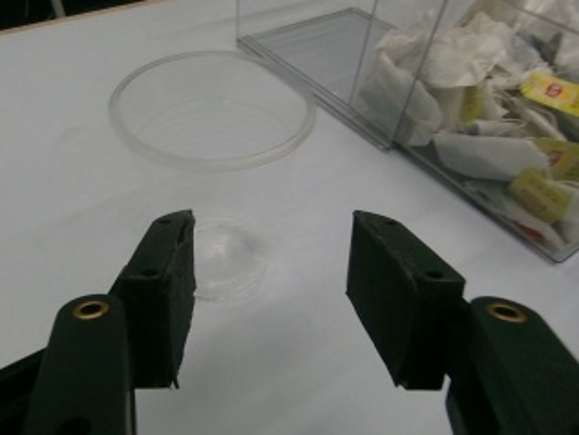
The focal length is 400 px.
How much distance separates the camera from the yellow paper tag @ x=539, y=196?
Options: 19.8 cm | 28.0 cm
19.8 cm

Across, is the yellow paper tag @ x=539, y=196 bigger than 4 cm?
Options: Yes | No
No

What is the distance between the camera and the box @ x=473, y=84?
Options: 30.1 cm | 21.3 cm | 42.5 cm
21.3 cm

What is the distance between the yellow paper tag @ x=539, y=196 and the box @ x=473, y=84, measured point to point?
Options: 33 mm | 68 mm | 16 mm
68 mm

